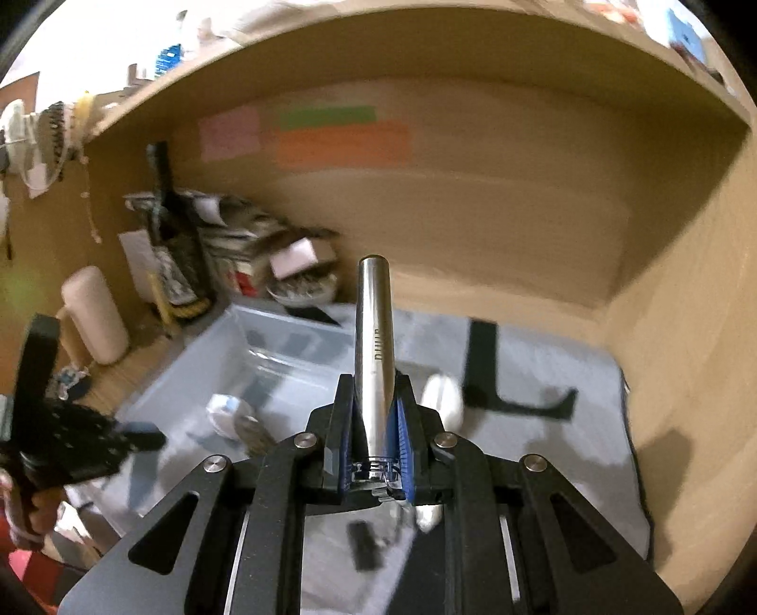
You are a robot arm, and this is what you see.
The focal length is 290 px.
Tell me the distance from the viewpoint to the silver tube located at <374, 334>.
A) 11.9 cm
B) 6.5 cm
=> A
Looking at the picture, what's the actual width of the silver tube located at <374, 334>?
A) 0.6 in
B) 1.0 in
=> A
